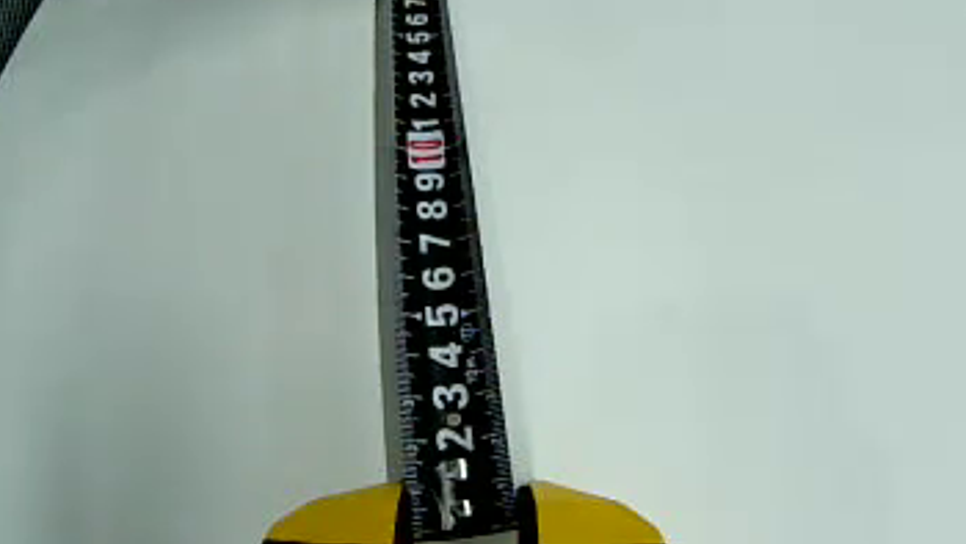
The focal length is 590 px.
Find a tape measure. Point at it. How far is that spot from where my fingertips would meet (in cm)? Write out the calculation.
Where the fingertips would meet: pixel (484, 464), depth ≈ 12.5 cm
Tape measure: pixel (445, 357), depth ≈ 12.9 cm
Forward = object depth - fingertip depth = 12.9 - 12.5 = 0.4 cm
Right of the fingertips ≈ -0.9 cm
Down from the fingertips ≈ -2.6 cm
Total distance = √(forward² + right² + down²) = √(0.4² + (-0.9)² + (-2.6)²) = 2.8 cm
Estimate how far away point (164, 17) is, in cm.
22.1
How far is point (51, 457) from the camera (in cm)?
12.3
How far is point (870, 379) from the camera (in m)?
0.143
